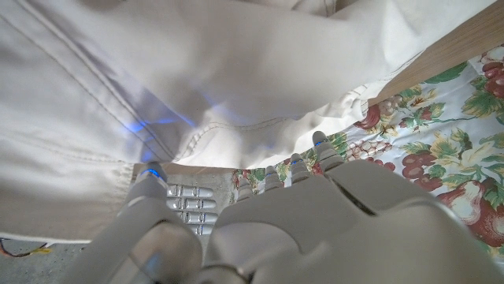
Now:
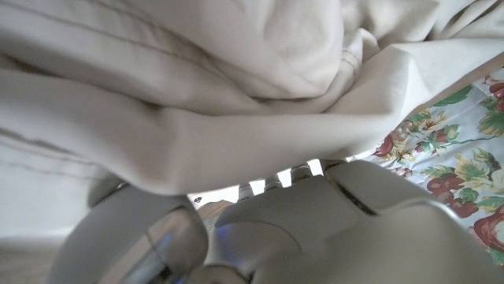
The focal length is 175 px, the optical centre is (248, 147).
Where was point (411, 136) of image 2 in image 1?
[398, 112]
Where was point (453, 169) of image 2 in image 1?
[429, 146]
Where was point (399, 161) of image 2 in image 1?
[382, 135]
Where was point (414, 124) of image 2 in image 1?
[404, 99]
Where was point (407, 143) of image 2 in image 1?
[393, 118]
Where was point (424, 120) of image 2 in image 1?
[414, 96]
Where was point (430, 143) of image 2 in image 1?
[414, 120]
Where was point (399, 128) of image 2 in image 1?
[389, 102]
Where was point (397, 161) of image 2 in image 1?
[380, 135]
